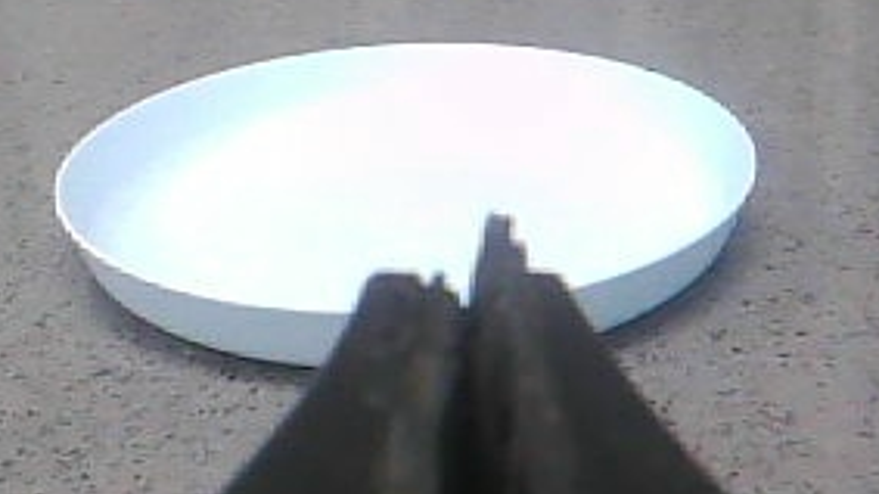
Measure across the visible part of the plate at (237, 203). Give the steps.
Real size ≈ 17.6 cm
Edge pixels: (73, 239), (754, 153)
Size in pixels = √((754 − 73)² + (239 − 153)²) = 686 px
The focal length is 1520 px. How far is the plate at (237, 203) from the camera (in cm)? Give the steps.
Depth = focal length × real size / size in pixels = 1520 × 17.6 / 686 = 39.0 cm
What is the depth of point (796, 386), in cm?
32.7
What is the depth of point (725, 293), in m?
0.37
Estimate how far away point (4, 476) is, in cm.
30.2
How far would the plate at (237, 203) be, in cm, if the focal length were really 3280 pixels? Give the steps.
Depth = focal length × real size / size in pixels = 3280 × 17.6 / 686 = 84.2 cm
